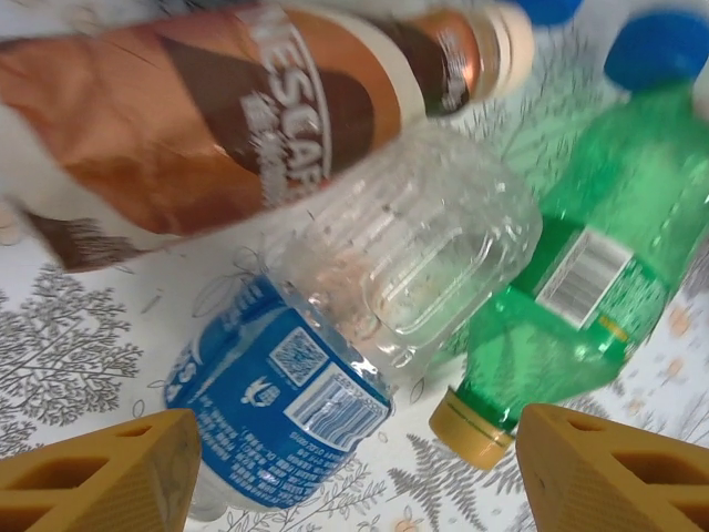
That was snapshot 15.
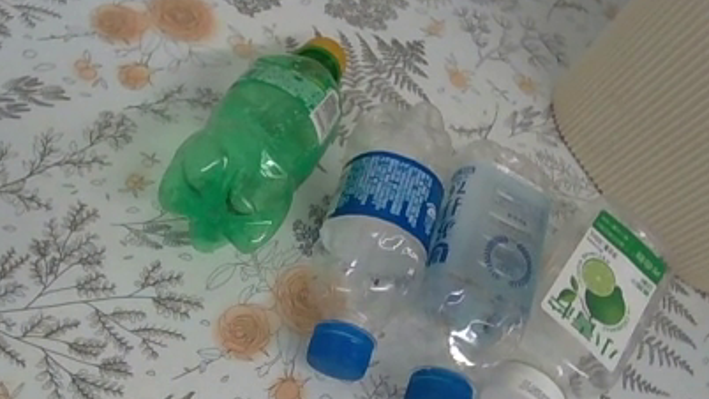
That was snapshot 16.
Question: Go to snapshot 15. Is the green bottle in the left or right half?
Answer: Right.

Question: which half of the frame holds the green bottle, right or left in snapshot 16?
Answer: Left.

